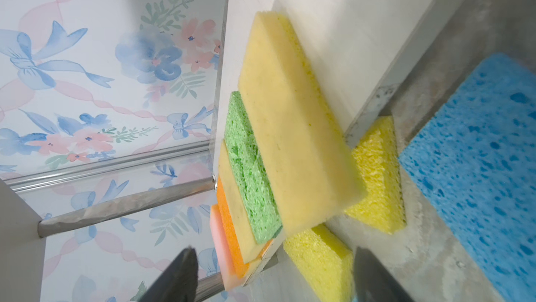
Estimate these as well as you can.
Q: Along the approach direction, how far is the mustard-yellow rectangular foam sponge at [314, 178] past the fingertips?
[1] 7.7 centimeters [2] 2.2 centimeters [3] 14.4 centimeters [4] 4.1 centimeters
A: 4
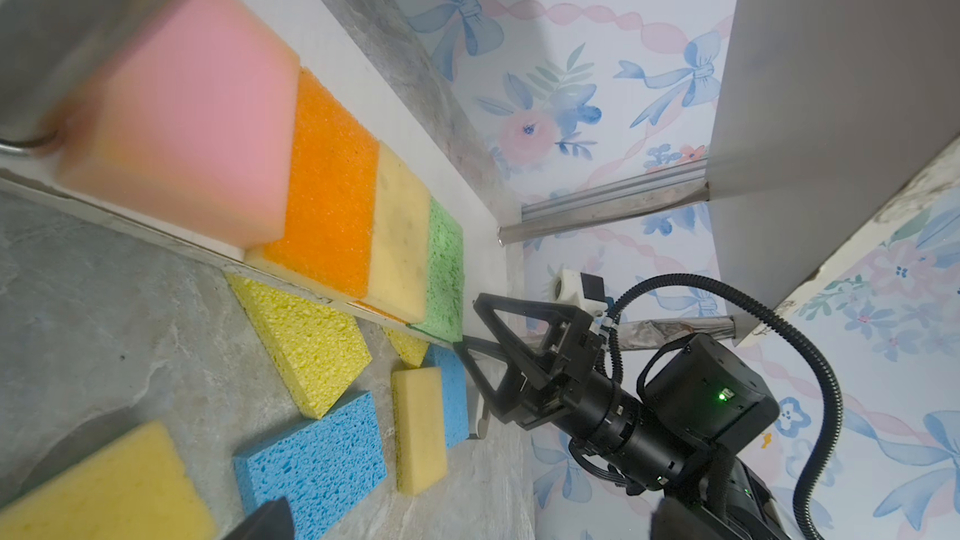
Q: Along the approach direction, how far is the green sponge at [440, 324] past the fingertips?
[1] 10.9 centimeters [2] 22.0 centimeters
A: 2
